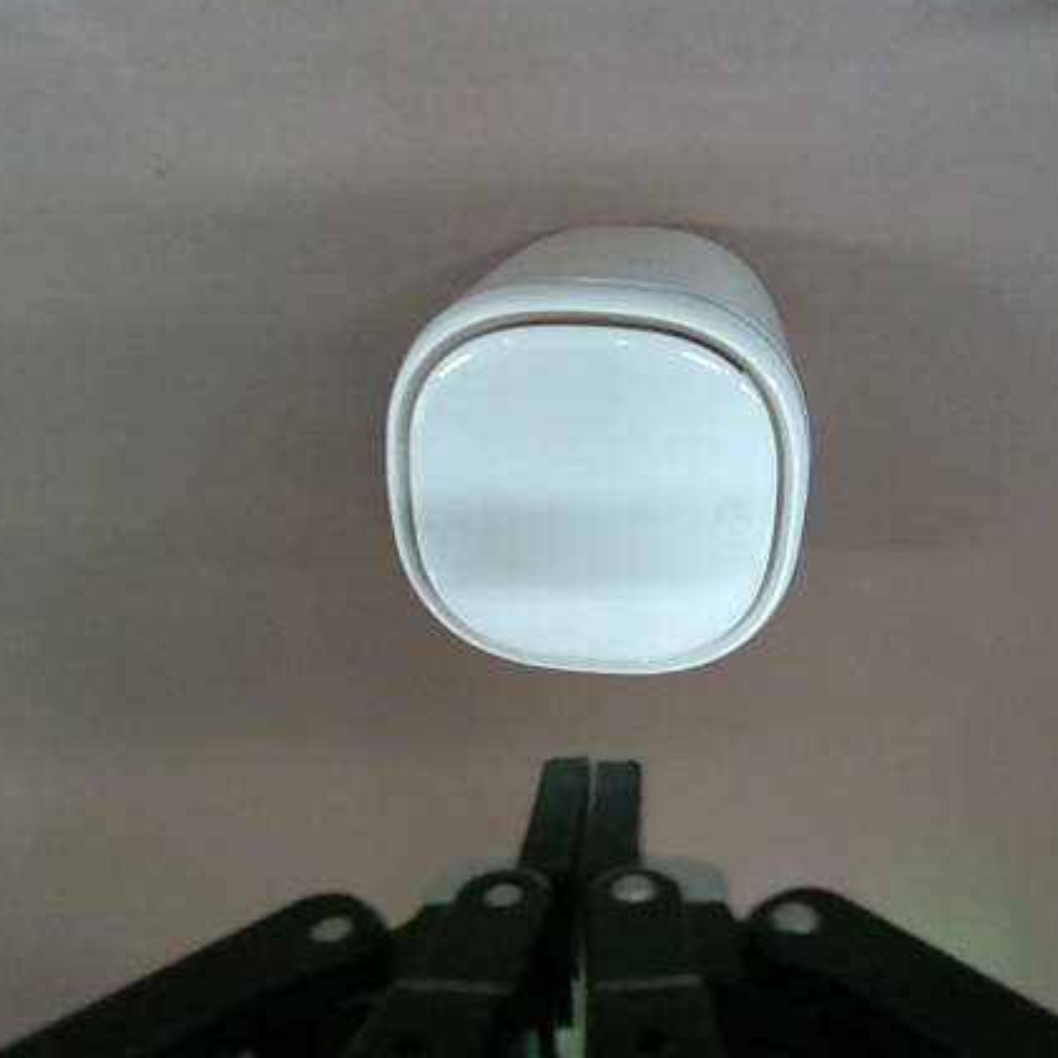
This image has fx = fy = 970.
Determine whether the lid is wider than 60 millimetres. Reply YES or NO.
YES.
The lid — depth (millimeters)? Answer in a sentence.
From the viewpoint of this photo, the lid is 297 millimetres away.
